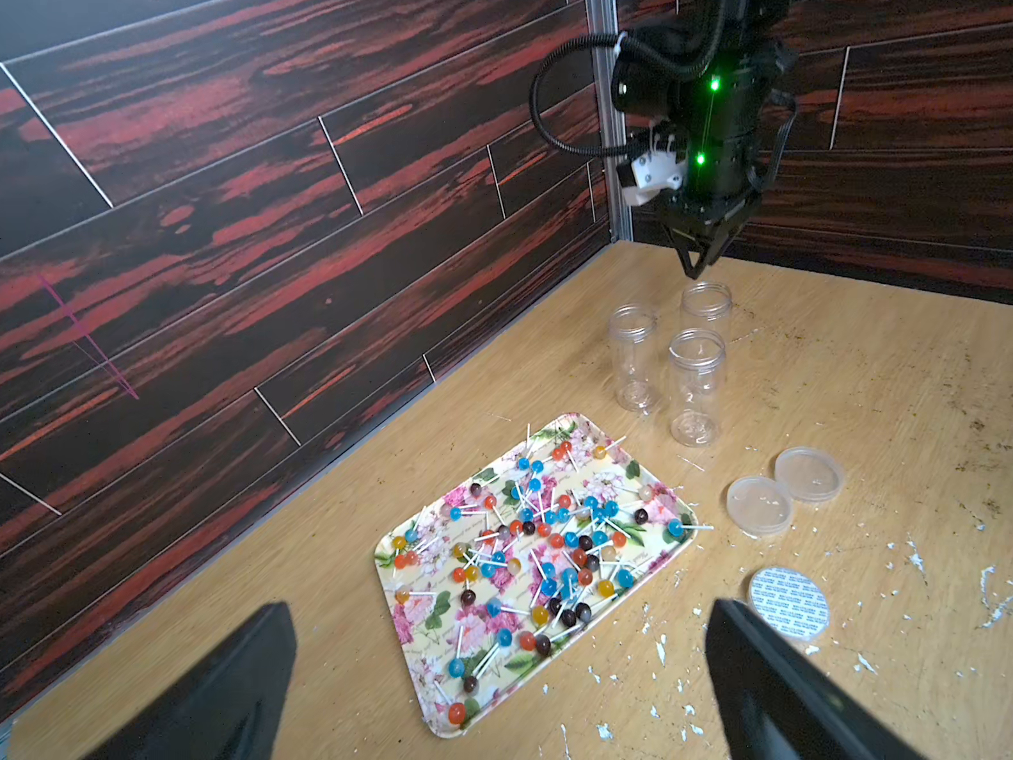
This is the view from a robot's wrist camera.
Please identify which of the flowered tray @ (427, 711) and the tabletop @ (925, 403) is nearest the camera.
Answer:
the flowered tray
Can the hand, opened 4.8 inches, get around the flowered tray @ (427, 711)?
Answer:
nope
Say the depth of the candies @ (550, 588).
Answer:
41.0 centimetres
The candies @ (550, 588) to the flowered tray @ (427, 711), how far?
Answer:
14.3 centimetres
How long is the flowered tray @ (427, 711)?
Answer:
30.1 centimetres
